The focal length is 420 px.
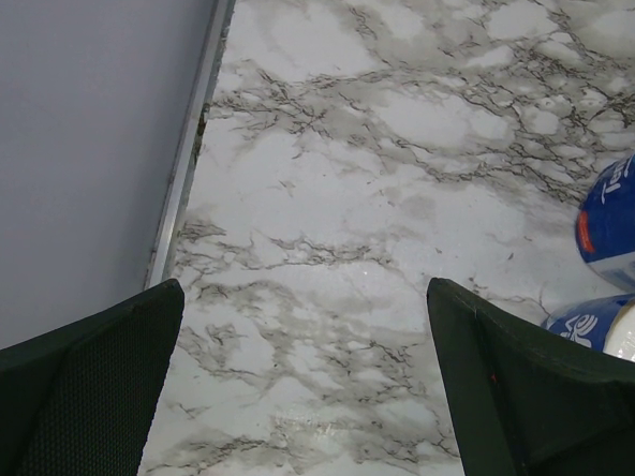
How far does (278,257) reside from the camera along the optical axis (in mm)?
350

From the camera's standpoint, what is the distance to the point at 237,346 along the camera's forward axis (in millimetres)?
341

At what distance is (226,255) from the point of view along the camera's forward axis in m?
0.357

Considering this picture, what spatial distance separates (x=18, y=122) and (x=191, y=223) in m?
0.148

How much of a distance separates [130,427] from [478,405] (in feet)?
0.291

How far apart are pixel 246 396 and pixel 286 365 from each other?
4.0 centimetres

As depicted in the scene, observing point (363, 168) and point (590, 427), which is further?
point (363, 168)

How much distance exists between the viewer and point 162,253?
1.241 ft

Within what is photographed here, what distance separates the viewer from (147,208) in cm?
39.4

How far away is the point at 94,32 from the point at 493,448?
333 millimetres

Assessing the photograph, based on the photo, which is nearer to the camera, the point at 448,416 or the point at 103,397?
the point at 103,397

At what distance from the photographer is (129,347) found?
10.9 cm

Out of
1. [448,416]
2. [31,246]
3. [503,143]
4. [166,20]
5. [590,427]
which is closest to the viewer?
[590,427]

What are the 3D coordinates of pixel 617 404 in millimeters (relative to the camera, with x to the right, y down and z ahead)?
(39, 22, 54)

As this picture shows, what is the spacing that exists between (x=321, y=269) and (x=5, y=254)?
8.32 inches

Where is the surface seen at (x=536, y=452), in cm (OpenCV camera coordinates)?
(4.0, 3.9, 7.5)

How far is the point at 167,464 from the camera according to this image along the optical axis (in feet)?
1.084

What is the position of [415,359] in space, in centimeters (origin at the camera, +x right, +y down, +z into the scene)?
(7.5, 9.3, 32.0)

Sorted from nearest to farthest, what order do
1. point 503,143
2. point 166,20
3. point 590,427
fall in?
point 590,427, point 503,143, point 166,20

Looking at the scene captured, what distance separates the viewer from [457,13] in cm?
37.1

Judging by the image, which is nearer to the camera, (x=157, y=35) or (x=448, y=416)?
(x=448, y=416)

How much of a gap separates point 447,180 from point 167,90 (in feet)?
0.869

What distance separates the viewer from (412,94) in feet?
1.188
